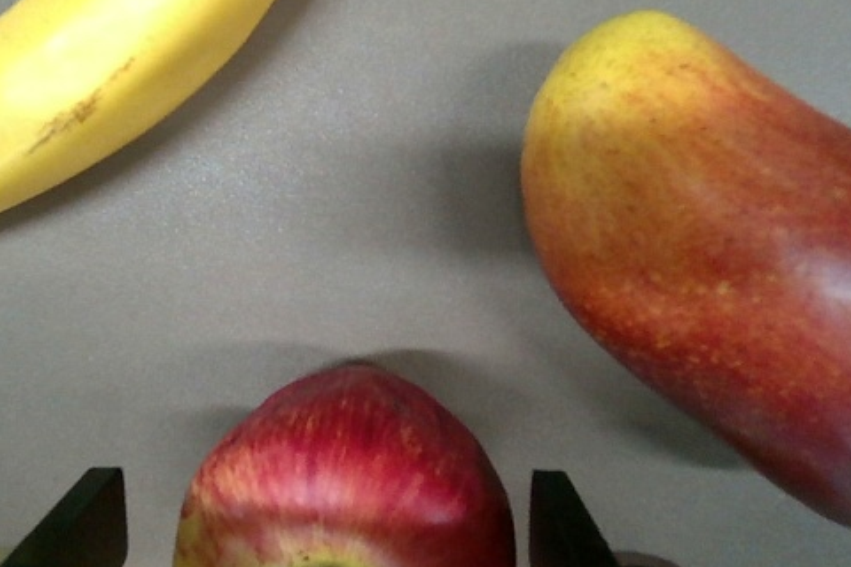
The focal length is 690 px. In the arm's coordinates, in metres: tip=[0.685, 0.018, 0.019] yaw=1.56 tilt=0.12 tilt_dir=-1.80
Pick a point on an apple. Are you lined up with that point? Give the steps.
Apple: at (348, 532)
Spot straight below the gripper: (327, 508)
Offset right in the image ≈ 0.012 m
Offset up in the image ≈ 0.015 m, ignoring height (the point only appears below the landing spot because of the viewpoint)
Image right, in the arm's axes = (cos(yaw), sin(yaw)) = (cos(1.56), sin(1.56)) = (0.011, 1.000)
Image up, in the arm's axes = (-sin(yaw), cos(yaw)) = (-1.000, 0.011)
Move = offset right · image right + offset up · image up = 0.012 · (0.011, 1.000) + 0.015 · (-1.000, 0.011) = (-0.015, 0.012) m
Goal = tip + move = (0.685, 0.018) + (-0.015, 0.012) = (0.670, 0.030) m
Length of the move = √((-0.015)² + 0.012²) = 0.019 m
Lined up (within 0.02 m)? 0.019 < 0.02, so yes
